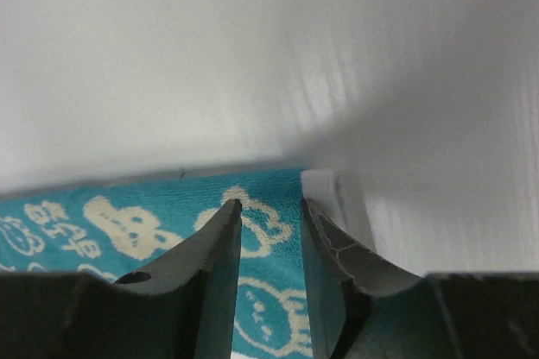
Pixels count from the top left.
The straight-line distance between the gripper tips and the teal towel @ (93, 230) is 0.157 m.
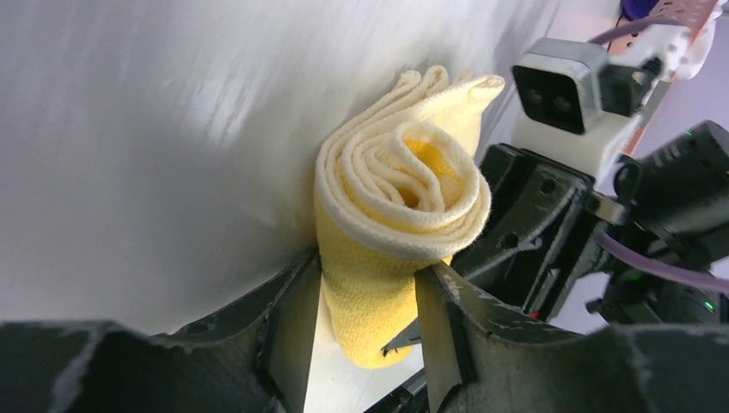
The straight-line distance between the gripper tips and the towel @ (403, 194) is 0.038 m.
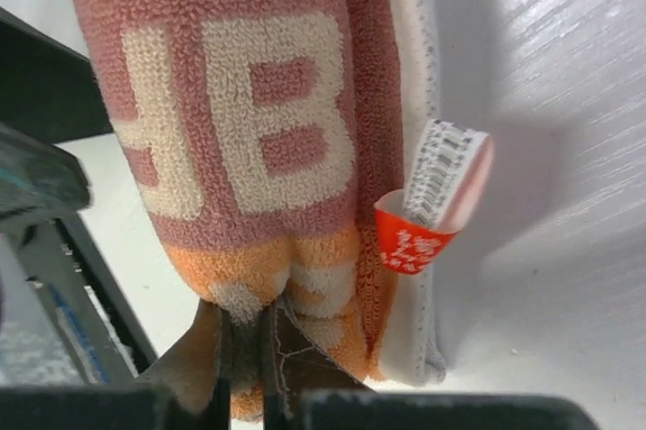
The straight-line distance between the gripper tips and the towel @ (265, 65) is 0.076 m.
